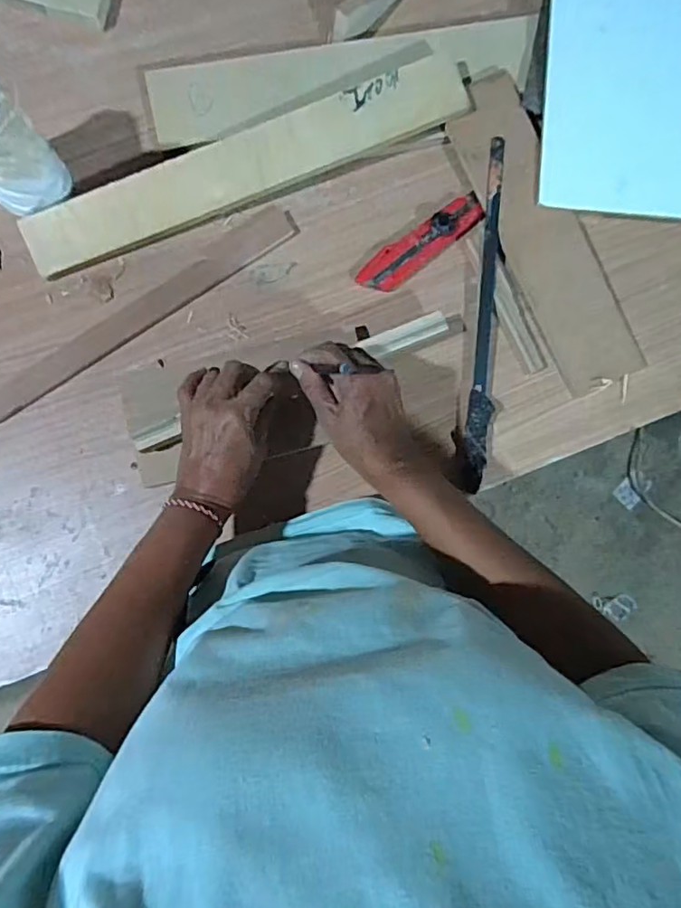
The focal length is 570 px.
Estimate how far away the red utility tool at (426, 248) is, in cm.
52.3
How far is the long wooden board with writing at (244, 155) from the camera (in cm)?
49.7
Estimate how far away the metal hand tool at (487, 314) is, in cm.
51.7
